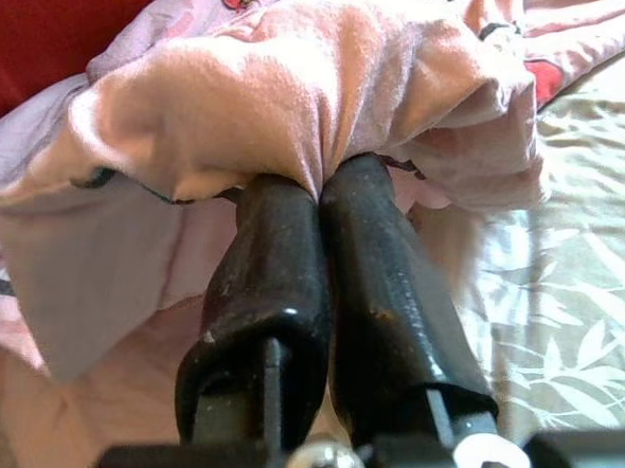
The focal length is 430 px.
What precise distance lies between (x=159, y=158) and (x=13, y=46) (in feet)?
1.29

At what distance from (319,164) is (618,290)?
0.34 meters

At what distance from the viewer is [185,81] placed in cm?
7.6

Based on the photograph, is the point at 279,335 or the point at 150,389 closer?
the point at 279,335

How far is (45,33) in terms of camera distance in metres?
0.39

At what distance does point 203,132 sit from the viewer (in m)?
0.08

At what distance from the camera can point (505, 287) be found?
314 millimetres

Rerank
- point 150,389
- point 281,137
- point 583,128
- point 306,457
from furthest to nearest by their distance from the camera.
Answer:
point 583,128, point 150,389, point 281,137, point 306,457

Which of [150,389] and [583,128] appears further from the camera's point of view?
[583,128]

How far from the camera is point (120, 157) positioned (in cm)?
8.8

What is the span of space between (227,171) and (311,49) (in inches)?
1.12

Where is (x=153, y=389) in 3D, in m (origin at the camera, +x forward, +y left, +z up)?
(0.271, 0.105, -0.102)

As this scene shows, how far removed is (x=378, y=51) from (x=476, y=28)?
373mm

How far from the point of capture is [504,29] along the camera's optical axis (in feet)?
1.24

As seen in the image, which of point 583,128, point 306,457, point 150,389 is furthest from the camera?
point 583,128

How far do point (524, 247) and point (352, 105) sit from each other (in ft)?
1.00

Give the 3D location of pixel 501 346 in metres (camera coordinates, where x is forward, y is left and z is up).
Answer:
(0.296, -0.132, -0.079)

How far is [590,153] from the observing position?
379 mm

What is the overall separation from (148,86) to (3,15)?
37.5cm

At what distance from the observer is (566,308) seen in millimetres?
312

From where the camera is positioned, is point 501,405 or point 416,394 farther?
point 501,405

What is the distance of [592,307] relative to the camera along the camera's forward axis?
0.31 meters

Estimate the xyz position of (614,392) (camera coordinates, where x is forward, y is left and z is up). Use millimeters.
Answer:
(283, -202, -106)
